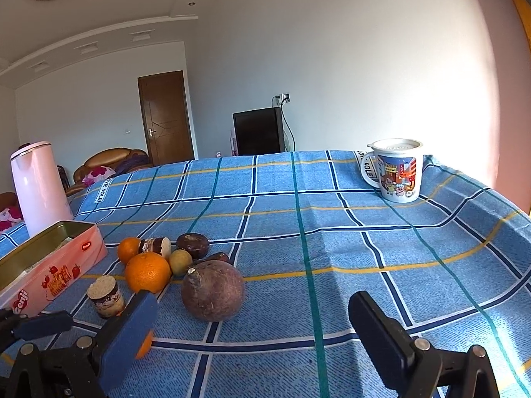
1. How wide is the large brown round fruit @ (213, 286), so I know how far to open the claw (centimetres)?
4.7
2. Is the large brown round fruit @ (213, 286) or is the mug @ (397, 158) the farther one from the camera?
mug
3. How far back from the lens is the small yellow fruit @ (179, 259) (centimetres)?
23.0
